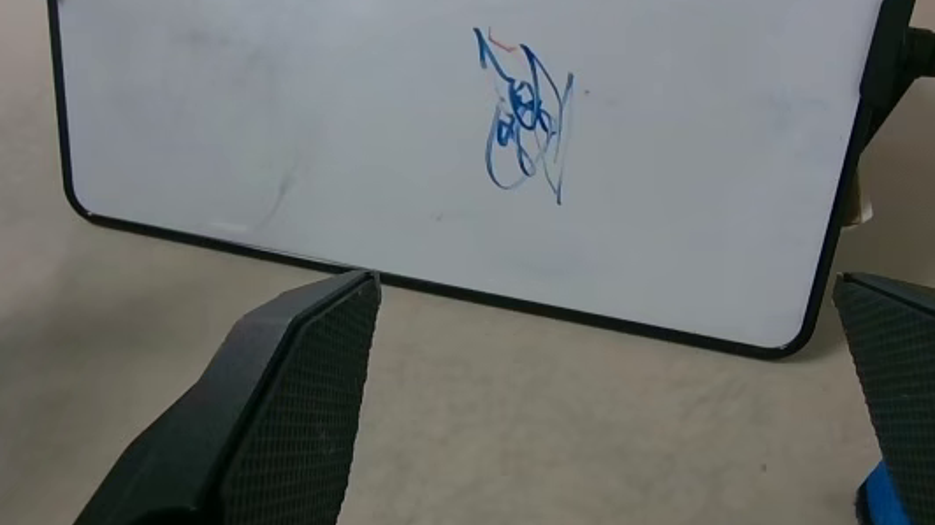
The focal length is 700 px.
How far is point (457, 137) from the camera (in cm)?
22.8
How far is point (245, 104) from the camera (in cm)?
24.1
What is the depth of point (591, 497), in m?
0.189
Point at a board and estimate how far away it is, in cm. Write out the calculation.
Pixel: (333, 32)
Edges: (55, 79), (914, 79)
Size in pixels = 914 - 55 = 859 px
Real size ≈ 29.4 cm
Depth = focal length × real size / size in pixels = 700 × 29.4 / 859 = 24.0 cm
